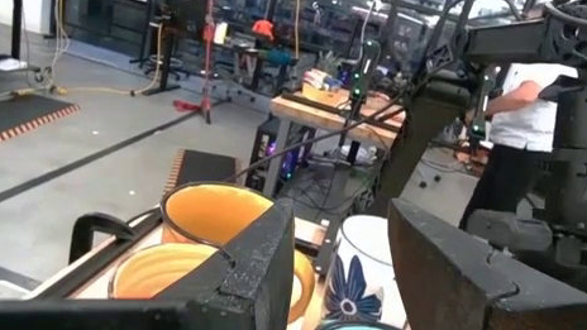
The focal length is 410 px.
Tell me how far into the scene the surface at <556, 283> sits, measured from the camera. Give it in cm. 6.3 centimeters.
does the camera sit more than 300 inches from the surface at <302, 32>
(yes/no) No.
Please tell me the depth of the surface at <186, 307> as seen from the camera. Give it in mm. 36 millimeters.
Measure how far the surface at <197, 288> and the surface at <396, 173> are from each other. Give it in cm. 59.2 centimeters.
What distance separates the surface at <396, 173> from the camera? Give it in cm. 62.9 centimeters.
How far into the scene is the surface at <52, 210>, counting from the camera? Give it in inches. 87.6 inches.
